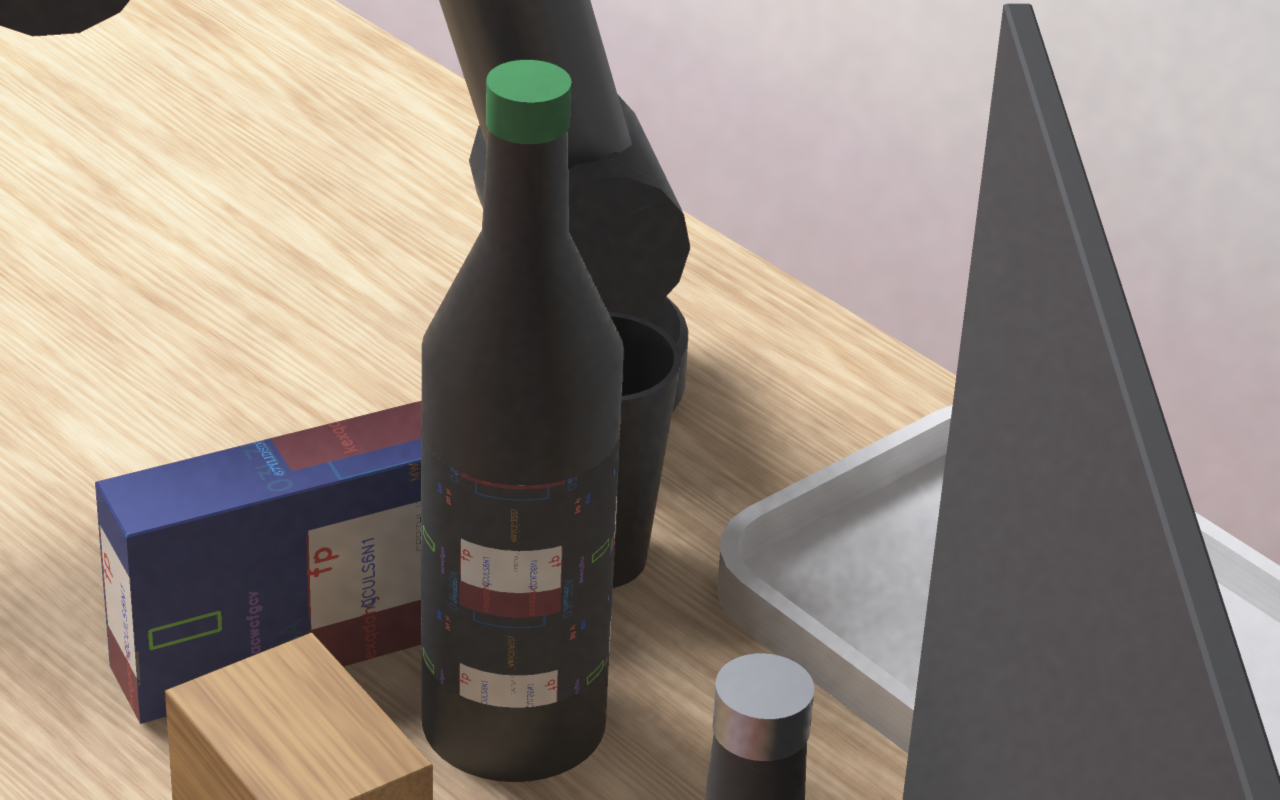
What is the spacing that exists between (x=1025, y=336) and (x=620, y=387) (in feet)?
1.160

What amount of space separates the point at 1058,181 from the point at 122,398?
0.741 metres

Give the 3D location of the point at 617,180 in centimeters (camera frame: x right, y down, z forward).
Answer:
(-1.0, -9.6, 131.7)

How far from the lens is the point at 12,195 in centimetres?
154.7

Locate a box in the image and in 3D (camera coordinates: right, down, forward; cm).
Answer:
(263, 553), at (-15.1, 6.1, 120.5)

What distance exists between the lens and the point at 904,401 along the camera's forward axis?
143.2cm

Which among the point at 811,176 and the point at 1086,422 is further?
the point at 811,176

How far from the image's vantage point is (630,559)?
130.4 centimetres

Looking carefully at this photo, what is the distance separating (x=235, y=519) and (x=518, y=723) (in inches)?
5.43

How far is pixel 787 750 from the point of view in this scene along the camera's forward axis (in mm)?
910

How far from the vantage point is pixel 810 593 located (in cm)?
130.8

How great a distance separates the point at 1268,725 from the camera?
4.103 ft

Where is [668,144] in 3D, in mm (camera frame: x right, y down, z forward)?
(17, -148, 1746)

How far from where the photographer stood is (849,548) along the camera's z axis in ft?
4.378

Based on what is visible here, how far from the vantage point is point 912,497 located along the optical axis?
1.367m

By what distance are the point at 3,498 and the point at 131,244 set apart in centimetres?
21.2

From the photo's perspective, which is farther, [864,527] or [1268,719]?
[864,527]

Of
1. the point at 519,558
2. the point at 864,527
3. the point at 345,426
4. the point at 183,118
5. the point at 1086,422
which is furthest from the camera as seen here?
the point at 183,118
